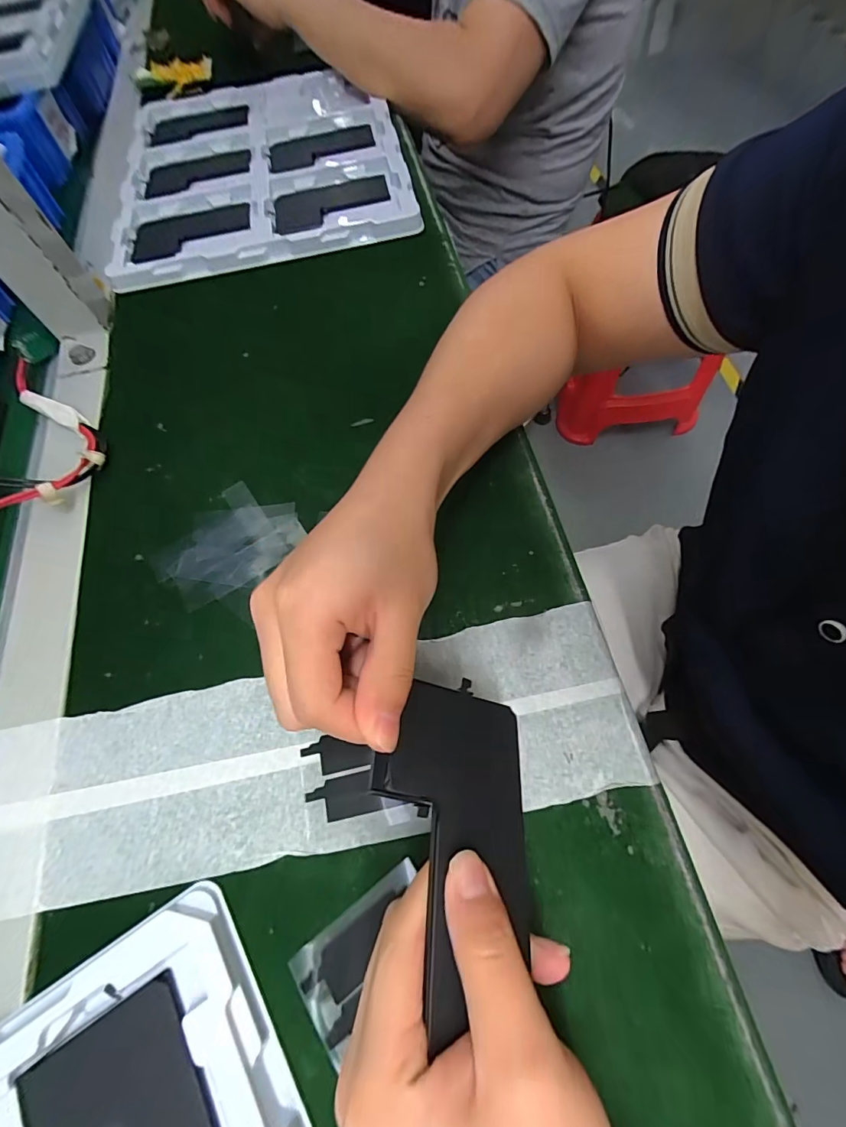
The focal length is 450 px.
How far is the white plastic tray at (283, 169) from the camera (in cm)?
45.7
